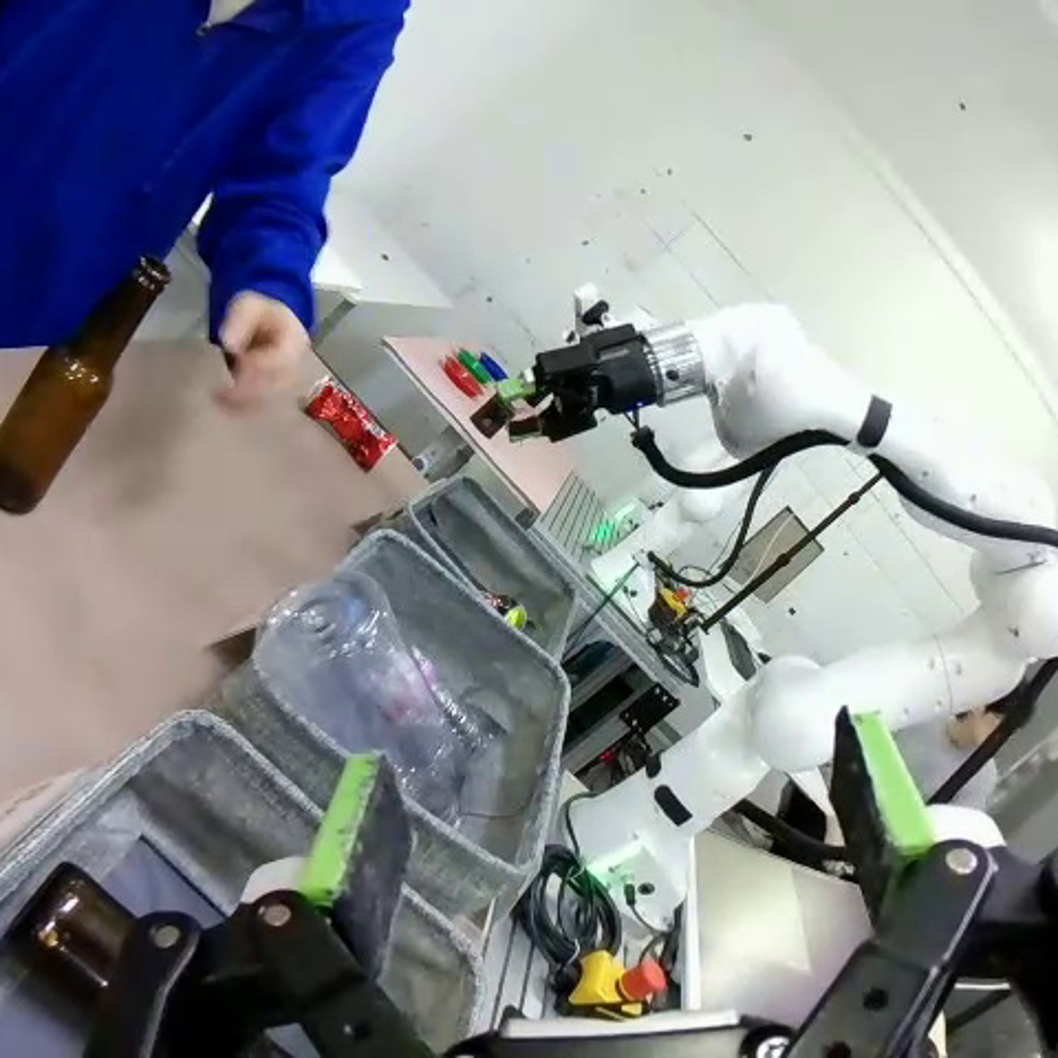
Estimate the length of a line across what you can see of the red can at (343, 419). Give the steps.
Actual size ≈ 11.7 cm
Edges: (317, 393), (383, 459)
Size in pixels = √((383 − 317)² + (459 − 393)²) = 93 px
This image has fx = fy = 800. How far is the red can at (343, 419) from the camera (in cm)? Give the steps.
Depth = focal length × actual size / size in pixels = 800 × 11.7 / 93 = 100.6 cm
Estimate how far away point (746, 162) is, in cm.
273.5
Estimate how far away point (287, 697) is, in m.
0.474
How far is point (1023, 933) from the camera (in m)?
0.083
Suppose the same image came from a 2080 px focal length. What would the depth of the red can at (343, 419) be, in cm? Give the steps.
Depth = focal length × actual size / size in pixels = 2080 × 11.7 / 93 = 261.7 cm
